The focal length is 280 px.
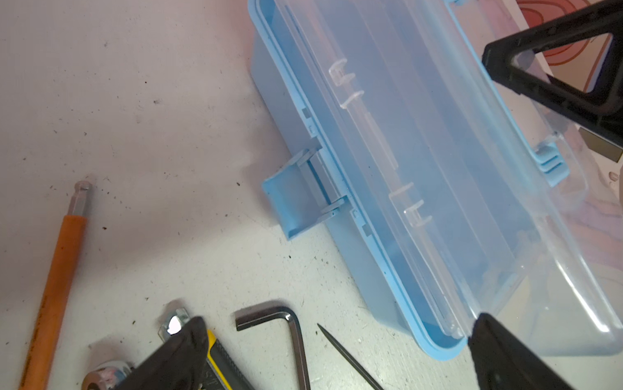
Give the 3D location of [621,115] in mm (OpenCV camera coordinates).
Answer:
(136, -32, 106)

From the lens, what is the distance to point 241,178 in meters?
0.23

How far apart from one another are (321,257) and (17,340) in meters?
0.19

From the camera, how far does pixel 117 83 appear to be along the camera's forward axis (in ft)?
0.73

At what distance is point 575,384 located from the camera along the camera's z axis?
291mm

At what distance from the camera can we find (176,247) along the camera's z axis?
213mm

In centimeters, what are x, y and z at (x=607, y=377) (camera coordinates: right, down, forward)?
(35.3, 20.3, 30.7)

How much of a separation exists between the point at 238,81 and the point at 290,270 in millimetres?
161

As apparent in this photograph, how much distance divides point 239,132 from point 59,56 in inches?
5.28

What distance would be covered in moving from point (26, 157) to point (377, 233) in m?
0.23

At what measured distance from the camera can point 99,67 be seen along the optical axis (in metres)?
0.22

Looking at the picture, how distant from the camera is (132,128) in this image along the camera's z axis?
0.22m

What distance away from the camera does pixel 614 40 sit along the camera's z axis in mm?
107

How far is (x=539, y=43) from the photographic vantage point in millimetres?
120

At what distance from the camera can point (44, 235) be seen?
195mm

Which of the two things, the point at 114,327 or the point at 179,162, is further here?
the point at 179,162

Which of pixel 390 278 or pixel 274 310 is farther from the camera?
pixel 274 310

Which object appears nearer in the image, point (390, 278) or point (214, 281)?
point (390, 278)

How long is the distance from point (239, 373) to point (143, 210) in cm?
12.7

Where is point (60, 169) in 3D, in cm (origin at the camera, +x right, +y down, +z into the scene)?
(-16.9, -1.7, 20.3)

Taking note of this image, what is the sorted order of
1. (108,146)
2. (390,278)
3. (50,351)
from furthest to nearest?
1. (108,146)
2. (50,351)
3. (390,278)

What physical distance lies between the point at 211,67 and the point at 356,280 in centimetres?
21.4

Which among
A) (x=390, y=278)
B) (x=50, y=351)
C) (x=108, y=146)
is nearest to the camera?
(x=390, y=278)
